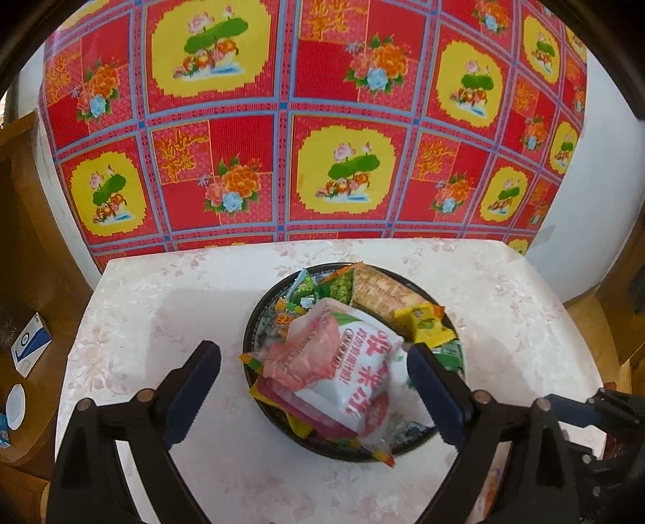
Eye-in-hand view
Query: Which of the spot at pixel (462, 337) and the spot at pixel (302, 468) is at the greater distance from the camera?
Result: spot at pixel (462, 337)
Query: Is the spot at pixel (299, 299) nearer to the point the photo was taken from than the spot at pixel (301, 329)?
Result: nope
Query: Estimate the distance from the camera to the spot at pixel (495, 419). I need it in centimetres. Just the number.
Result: 5.1
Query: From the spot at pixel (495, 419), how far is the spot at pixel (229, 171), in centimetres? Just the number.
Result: 28.1
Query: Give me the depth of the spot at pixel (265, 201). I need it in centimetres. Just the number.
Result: 27.0
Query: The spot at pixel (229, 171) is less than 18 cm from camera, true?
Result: nope
